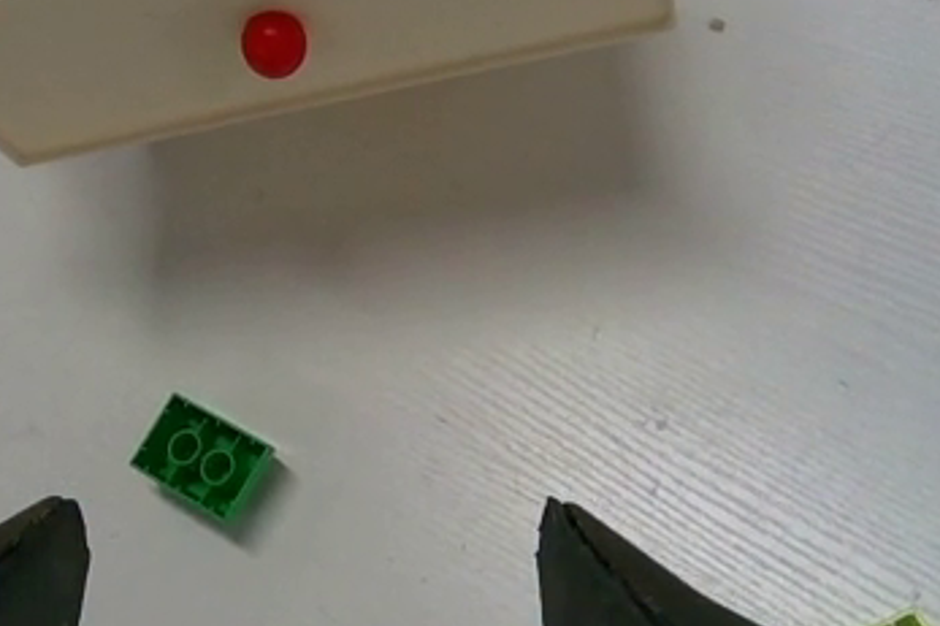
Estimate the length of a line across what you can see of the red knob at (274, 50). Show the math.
Actual size ≈ 1.8 cm
Edge pixels: (274, 12), (274, 79)
Size in pixels = 79 - 12 = 67 px
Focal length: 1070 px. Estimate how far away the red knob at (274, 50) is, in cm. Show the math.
Distance = focal length × actual size / size in pixels = 1070 × 1.8 / 67 = 28.7 cm
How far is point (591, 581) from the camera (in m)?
0.119
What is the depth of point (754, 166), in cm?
37.2
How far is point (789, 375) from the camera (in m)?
0.344
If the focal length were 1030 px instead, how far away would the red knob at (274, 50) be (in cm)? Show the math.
Distance = focal length × actual size / size in pixels = 1030 × 1.8 / 67 = 27.7 cm
